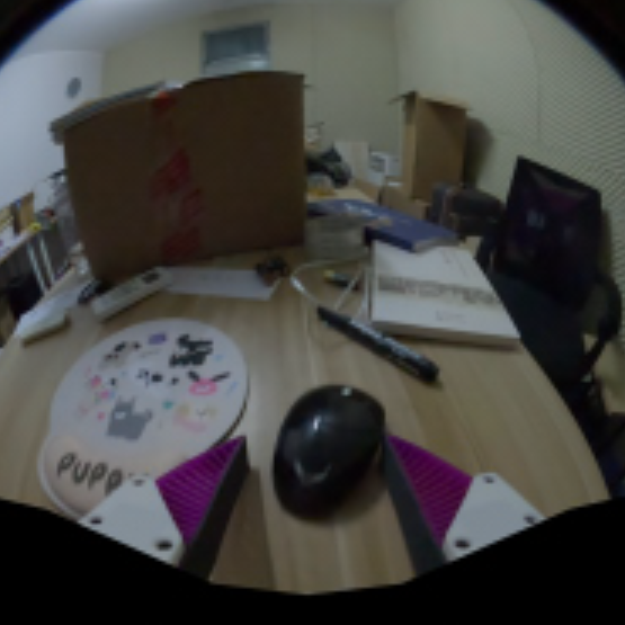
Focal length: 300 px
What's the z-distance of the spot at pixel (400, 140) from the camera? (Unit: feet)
10.6 feet
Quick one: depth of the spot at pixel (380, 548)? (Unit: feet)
0.4 feet
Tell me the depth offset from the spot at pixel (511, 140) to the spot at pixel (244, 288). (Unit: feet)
-2.8 feet
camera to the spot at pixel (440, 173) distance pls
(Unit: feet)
5.9 feet
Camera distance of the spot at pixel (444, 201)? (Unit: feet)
5.0 feet
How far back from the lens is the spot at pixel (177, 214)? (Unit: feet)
1.4 feet
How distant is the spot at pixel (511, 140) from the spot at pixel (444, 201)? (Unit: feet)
2.3 feet
